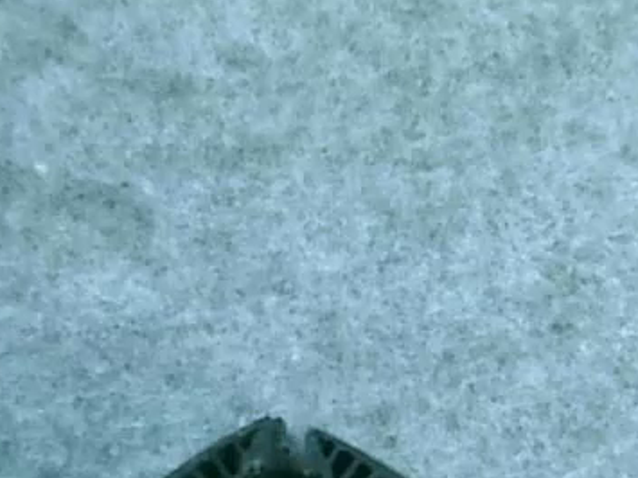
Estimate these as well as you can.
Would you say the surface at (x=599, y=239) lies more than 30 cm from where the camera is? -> No
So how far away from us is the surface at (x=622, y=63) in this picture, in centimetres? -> It's roughly 16.1 cm from the lens.
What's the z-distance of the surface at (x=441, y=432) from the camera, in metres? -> Around 0.141 m.
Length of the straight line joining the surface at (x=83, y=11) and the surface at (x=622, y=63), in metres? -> About 0.105 m.
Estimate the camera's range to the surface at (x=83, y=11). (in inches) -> The depth is 6.2 in.
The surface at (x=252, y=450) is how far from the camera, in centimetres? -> It's about 11.4 cm away.
